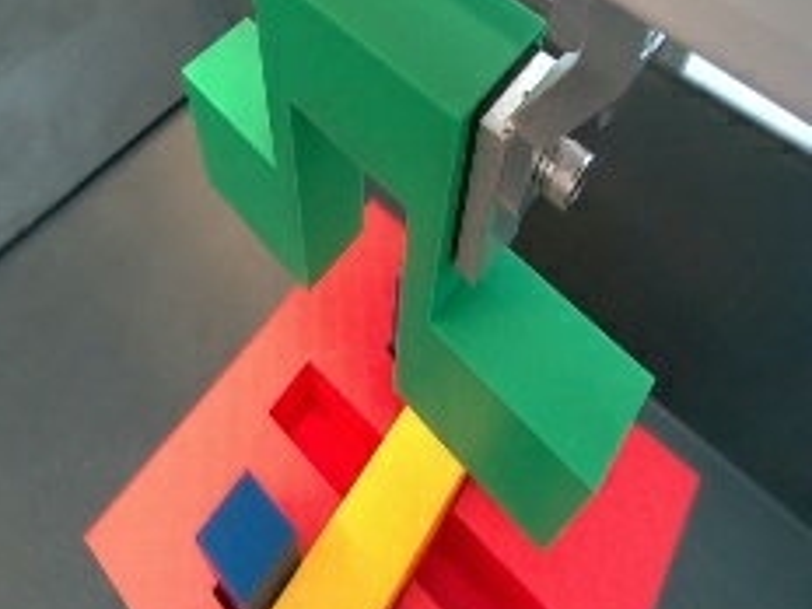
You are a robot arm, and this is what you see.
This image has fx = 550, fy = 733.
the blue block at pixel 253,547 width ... 4.0 cm
